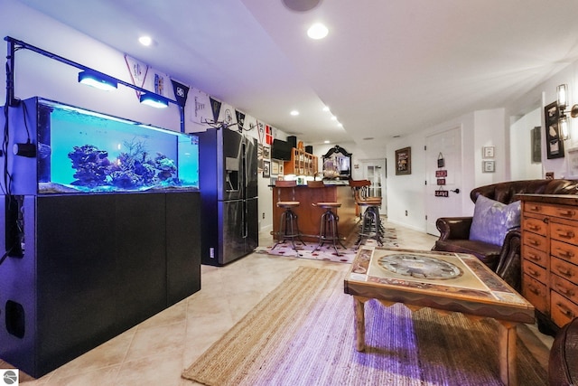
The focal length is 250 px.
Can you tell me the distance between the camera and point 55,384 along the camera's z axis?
1.30 m

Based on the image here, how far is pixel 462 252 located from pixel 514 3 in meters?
1.89

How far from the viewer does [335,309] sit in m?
2.03

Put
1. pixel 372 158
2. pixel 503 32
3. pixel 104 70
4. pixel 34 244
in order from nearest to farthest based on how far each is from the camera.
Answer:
pixel 34 244 → pixel 503 32 → pixel 104 70 → pixel 372 158

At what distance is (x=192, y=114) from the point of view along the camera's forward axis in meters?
3.74

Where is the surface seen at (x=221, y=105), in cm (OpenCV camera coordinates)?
(-119, -155, 438)

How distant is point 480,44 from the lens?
6.85 feet

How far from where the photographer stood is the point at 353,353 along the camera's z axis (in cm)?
148

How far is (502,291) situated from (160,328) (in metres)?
2.16

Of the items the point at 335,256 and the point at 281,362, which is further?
the point at 335,256

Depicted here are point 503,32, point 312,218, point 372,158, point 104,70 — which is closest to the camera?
point 503,32

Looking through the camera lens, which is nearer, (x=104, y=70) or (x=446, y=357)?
(x=446, y=357)

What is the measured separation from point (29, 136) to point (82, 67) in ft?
2.86

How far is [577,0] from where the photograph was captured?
158 cm

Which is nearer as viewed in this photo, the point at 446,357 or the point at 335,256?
the point at 446,357

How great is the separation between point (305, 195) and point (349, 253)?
124cm

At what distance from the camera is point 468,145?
165 inches

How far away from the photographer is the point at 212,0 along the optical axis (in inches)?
75.5

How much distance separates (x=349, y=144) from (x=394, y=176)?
220cm

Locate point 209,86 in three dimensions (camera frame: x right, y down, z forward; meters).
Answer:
(-1.18, -1.59, 3.69)

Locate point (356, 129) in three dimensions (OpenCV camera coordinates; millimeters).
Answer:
(1441, -1354, 5297)

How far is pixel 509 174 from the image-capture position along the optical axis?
156 inches

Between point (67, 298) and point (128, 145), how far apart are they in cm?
107
